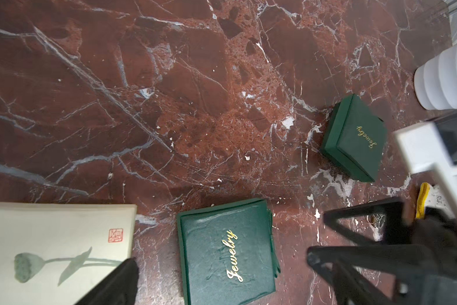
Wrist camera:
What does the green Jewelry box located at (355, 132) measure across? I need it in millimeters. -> For the green Jewelry box located at (355, 132), the width is 88 mm.
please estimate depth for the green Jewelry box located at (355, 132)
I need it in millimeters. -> Seen from the camera, the green Jewelry box located at (355, 132) lies at a depth of 262 mm.
